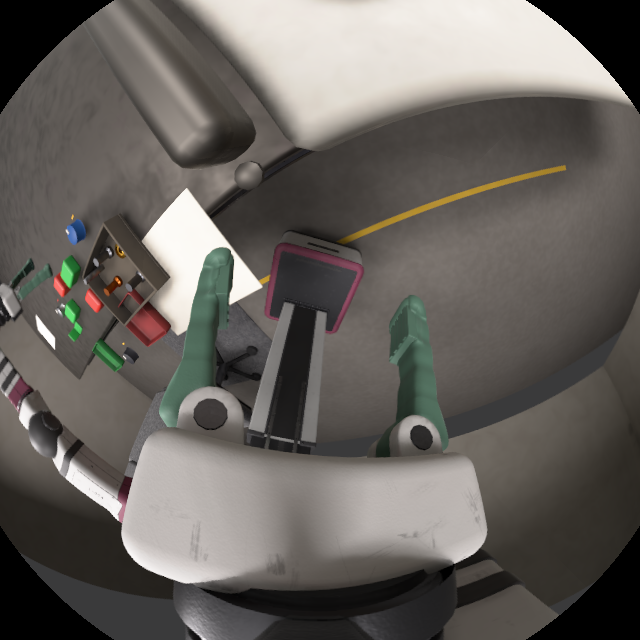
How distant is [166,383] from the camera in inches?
90.87

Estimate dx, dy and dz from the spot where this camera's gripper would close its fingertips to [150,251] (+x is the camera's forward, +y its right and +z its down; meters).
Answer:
(0.215, -0.332, -0.116)

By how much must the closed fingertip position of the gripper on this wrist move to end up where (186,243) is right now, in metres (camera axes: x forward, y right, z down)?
(0.206, -0.234, -0.116)

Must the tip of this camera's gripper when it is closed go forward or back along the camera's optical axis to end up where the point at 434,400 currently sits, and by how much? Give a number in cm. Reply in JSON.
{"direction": "back", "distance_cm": 5.5}

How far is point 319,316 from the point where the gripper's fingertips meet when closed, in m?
0.90

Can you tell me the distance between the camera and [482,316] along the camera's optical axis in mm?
1310

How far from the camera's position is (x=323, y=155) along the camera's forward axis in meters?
0.81

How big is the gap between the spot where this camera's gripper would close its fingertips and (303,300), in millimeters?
917

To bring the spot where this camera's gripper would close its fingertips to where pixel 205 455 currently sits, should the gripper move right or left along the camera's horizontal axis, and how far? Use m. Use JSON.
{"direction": "left", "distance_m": 0.021}

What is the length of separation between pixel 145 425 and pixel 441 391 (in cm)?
245.6

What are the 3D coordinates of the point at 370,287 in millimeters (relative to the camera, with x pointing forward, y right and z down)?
(1253, 282, -182)

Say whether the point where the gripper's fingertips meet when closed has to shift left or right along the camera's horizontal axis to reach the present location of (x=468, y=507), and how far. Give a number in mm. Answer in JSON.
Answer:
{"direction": "right", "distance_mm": 38}

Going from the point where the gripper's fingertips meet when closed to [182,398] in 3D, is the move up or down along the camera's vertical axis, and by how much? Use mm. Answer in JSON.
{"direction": "down", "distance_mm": 40}

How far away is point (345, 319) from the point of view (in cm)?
142.2

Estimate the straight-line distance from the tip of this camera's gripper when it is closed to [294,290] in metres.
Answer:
0.89

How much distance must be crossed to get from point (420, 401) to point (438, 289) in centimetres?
133.0

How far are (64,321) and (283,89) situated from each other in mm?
1200

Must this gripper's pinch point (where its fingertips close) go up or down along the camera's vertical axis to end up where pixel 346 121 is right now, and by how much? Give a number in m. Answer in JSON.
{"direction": "up", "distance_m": 0.131}

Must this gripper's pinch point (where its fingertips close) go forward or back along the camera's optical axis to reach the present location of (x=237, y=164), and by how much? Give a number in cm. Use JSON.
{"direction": "forward", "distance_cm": 12.3}

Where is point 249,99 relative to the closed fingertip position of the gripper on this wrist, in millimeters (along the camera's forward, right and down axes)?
(57, -92, -273)
